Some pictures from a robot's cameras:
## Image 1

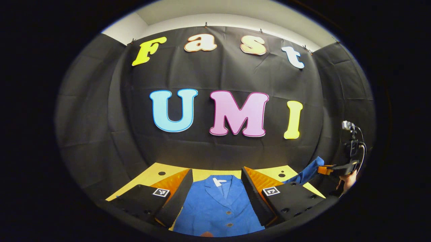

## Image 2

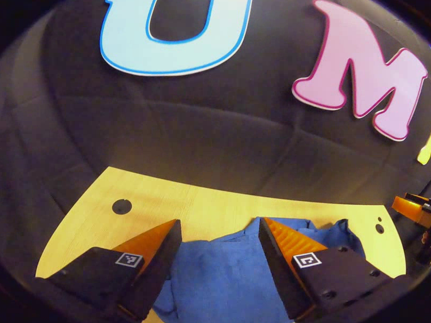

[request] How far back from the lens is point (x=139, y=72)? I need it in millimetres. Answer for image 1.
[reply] 628 millimeters from the camera.
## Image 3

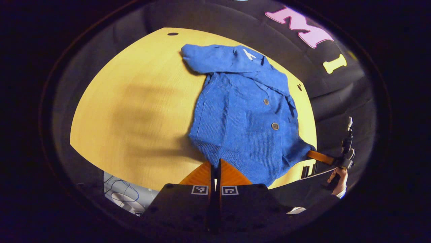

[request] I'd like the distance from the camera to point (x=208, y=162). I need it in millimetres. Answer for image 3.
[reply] 134 millimeters.
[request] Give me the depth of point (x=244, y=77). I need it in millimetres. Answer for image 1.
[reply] 612 millimeters.
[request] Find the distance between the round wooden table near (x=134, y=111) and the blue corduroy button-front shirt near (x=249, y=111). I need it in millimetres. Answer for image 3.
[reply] Around 283 millimeters, point to point.
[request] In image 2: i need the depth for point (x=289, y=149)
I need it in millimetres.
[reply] About 358 millimeters from the camera.
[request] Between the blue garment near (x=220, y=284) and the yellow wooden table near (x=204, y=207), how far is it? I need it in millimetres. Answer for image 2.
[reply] 231 millimeters
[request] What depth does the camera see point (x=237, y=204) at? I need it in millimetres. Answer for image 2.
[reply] I'd estimate 447 millimeters.
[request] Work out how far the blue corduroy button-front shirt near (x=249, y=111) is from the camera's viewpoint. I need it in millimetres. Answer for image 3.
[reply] Looks like 275 millimeters.
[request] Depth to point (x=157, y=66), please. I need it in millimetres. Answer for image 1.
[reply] About 619 millimeters.
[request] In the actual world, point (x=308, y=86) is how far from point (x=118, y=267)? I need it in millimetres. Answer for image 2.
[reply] Approximately 364 millimeters.
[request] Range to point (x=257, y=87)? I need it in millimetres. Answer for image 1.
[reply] That's 615 millimeters.
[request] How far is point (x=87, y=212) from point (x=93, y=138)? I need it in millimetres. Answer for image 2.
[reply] Just about 247 millimeters.
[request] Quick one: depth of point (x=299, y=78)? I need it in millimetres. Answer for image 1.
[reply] Depth: 570 millimeters.
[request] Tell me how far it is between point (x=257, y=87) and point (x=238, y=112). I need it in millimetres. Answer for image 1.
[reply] roughly 231 millimeters
